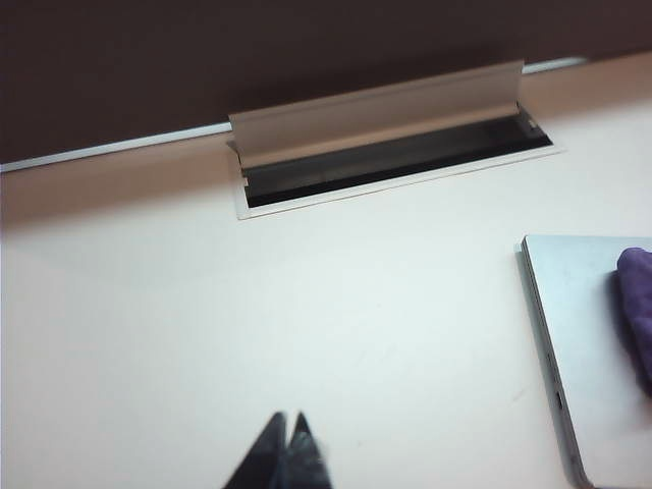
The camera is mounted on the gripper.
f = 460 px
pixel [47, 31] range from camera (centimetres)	44.2
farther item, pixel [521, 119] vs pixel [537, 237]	pixel [521, 119]
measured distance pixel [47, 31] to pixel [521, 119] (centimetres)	53.6
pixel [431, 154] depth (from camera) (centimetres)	56.0
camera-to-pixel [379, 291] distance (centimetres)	44.2
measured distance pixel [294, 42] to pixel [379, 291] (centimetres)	29.0
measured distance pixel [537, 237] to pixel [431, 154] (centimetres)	17.1
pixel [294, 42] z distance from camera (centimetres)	51.1
